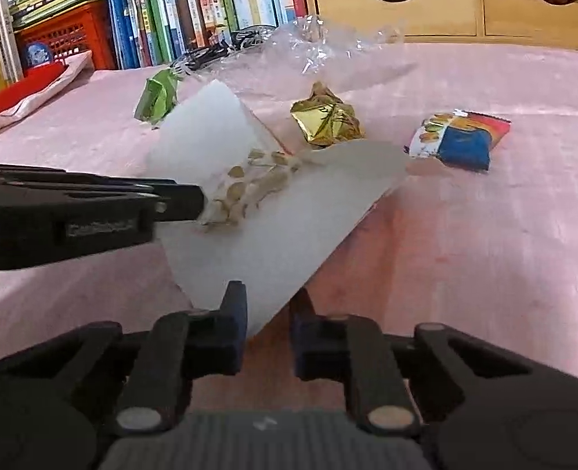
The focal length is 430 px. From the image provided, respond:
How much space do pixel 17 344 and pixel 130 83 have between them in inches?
19.25

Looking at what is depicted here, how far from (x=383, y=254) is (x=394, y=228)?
0.022m

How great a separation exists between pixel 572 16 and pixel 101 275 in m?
0.648

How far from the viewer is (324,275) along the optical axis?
199 mm

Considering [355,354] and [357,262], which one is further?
[357,262]

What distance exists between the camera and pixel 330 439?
5.5 centimetres

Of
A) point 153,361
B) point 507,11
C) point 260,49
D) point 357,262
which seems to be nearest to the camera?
point 153,361

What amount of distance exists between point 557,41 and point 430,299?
53.9 cm

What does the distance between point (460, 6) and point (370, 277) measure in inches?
19.89

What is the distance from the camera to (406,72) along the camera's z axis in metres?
0.426

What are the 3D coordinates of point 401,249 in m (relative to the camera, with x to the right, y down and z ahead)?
(0.054, 0.008, 0.204)

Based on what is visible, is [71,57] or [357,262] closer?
[357,262]

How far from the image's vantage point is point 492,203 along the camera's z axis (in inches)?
8.73

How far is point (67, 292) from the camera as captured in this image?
0.215 meters

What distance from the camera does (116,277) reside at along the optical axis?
0.723 ft

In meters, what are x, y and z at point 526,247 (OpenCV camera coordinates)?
(0.116, 0.009, 0.189)

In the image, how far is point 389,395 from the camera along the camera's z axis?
0.215 ft

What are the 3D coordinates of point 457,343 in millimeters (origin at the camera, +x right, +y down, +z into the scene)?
(35, 23, 84)

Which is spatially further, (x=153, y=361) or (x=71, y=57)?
(x=71, y=57)

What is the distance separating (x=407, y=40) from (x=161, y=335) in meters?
0.589

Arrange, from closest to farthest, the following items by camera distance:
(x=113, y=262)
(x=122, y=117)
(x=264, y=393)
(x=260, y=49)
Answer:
(x=264, y=393), (x=113, y=262), (x=260, y=49), (x=122, y=117)

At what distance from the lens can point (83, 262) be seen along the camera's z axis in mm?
236

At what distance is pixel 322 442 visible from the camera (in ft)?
0.179
